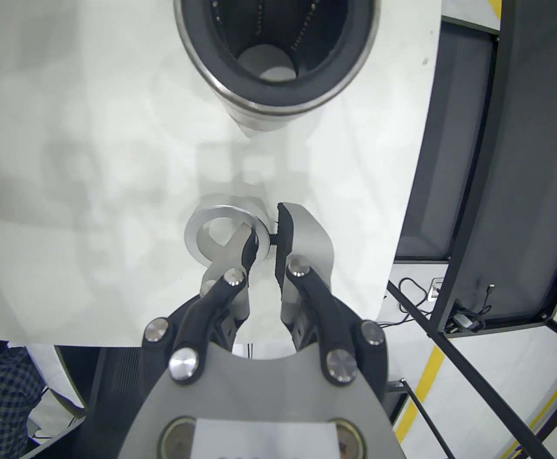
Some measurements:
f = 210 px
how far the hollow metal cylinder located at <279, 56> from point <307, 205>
About 3.4 in.

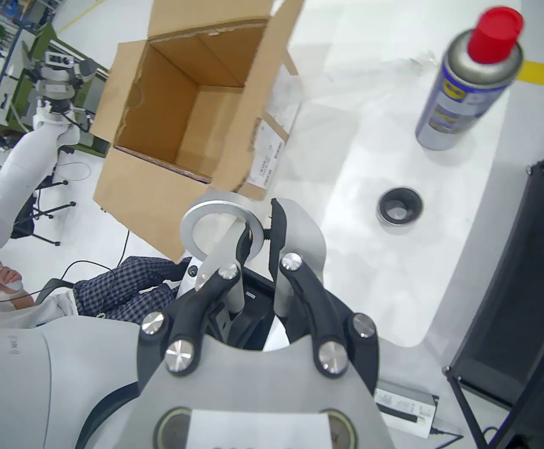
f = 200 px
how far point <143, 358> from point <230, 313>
About 1.4 in.

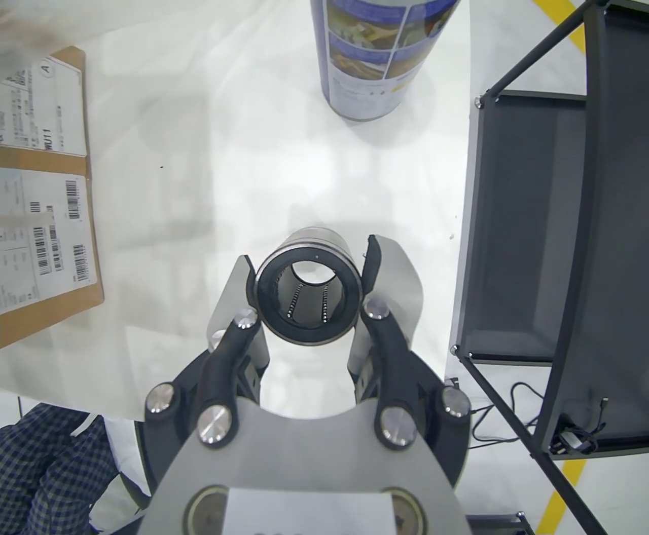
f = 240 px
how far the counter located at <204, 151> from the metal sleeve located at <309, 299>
About 6.0 in.

